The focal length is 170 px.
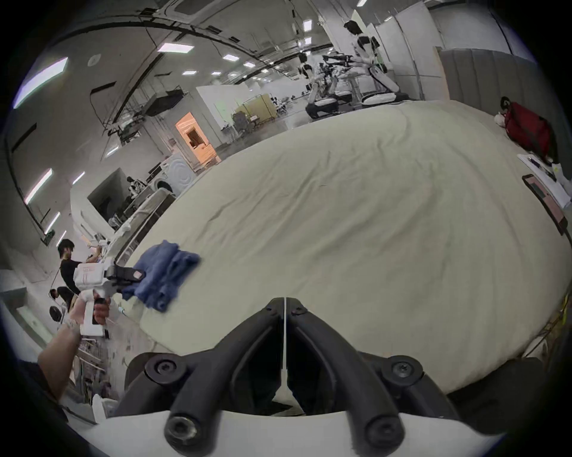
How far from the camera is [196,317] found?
0.734 feet

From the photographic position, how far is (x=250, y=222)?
1.140 ft

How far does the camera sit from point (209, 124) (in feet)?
18.663

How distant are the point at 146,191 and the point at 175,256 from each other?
3.144 metres

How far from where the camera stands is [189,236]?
1.466 ft

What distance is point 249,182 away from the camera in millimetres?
537

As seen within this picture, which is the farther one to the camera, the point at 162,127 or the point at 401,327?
the point at 162,127

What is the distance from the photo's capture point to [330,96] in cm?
329.8

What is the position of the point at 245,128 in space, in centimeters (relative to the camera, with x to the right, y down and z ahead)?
(-160.8, -399.3, 588.4)

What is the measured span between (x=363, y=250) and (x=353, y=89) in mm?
4675

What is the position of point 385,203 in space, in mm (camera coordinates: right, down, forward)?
(153, -39, 230)

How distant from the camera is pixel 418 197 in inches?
8.15

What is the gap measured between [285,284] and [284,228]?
108mm

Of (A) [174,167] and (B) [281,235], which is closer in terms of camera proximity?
(B) [281,235]

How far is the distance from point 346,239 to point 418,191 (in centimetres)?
15.3

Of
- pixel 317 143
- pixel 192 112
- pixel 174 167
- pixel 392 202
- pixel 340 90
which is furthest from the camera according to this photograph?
pixel 192 112

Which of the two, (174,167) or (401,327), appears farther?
(174,167)

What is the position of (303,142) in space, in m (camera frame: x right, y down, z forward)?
(0.069, -0.348, 0.625)

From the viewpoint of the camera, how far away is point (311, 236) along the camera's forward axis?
0.250 meters

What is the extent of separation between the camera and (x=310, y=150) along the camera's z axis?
51.5cm

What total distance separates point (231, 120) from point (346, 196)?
7.959 metres

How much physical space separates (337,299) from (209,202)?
1.816 ft

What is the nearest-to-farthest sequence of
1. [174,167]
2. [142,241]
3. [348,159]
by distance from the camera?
[348,159], [142,241], [174,167]
